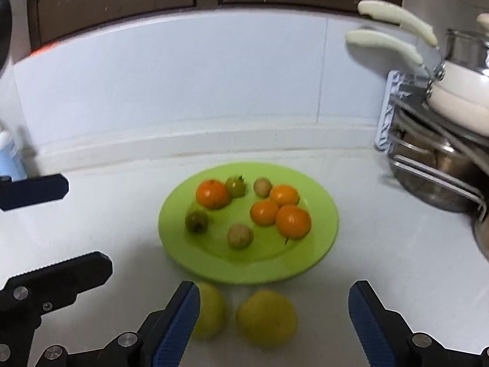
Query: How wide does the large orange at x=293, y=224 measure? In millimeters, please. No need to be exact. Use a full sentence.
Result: The width of the large orange at x=293, y=224 is 40 mm.
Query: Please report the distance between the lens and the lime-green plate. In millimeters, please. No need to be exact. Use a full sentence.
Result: The camera sees the lime-green plate at a depth of 293 mm.
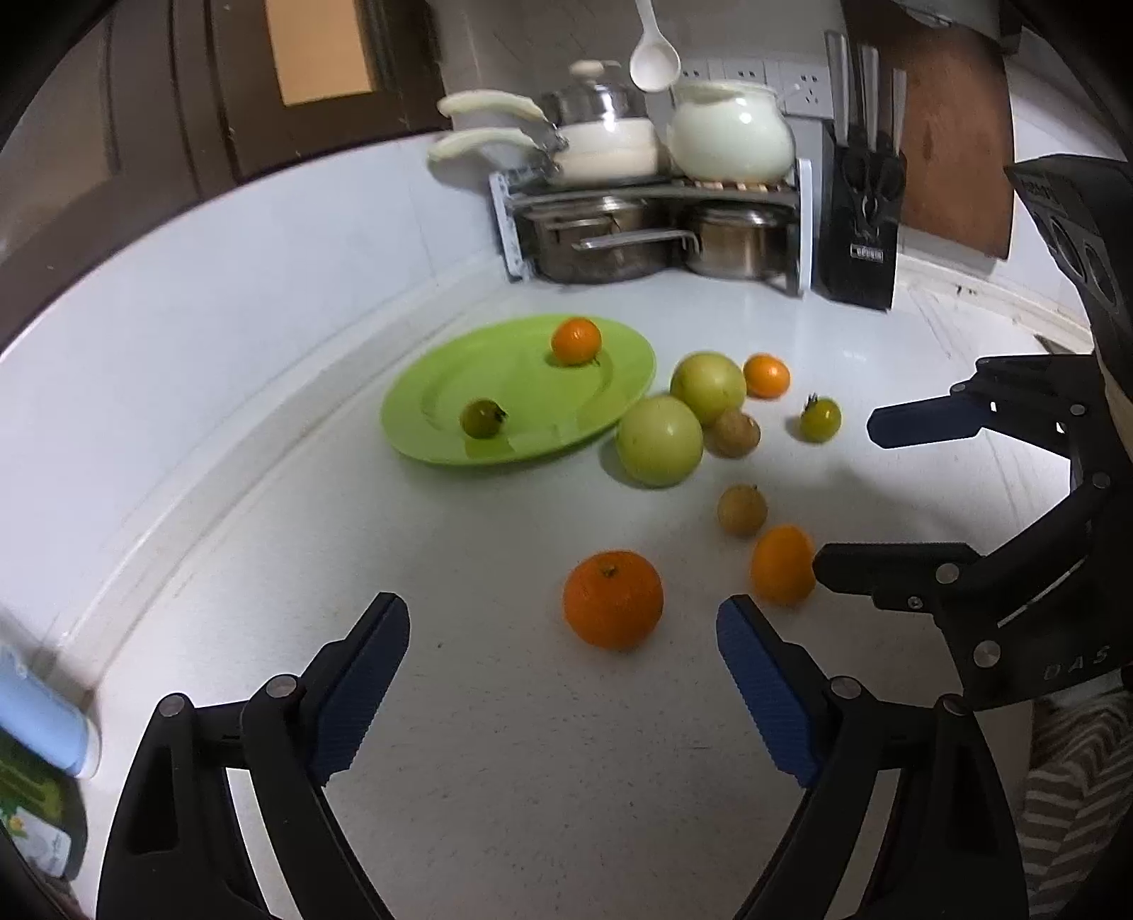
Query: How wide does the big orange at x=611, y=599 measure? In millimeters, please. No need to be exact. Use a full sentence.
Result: The width of the big orange at x=611, y=599 is 40 mm.
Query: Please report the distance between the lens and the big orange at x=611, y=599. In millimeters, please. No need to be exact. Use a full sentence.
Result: The camera sees the big orange at x=611, y=599 at a depth of 161 mm.
